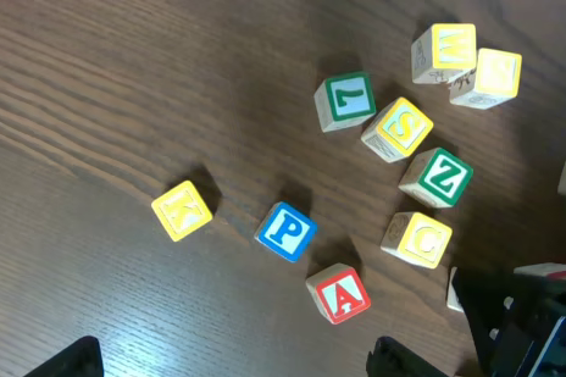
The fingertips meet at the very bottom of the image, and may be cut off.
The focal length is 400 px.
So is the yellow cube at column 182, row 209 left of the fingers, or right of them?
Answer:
left
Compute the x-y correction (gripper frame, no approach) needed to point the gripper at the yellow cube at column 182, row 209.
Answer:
left: 3.2 cm, down: 3.5 cm
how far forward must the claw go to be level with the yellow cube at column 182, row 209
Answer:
16.5 cm
